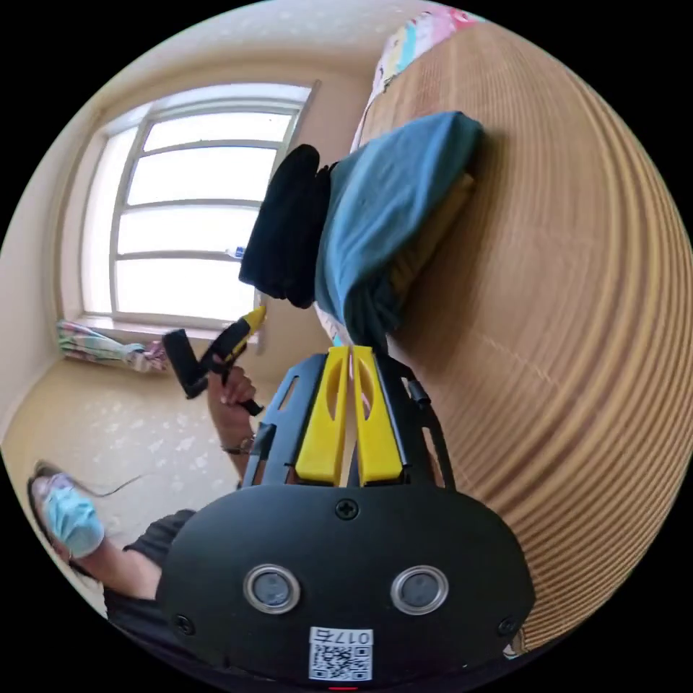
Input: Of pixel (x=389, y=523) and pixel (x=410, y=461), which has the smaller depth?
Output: pixel (x=389, y=523)
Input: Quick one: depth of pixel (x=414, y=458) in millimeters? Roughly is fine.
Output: 63
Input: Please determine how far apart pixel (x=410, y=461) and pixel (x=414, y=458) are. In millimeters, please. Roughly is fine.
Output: 2
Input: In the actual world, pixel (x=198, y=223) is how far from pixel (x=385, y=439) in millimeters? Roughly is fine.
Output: 1490
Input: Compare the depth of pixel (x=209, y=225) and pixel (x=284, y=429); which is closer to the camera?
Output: pixel (x=284, y=429)
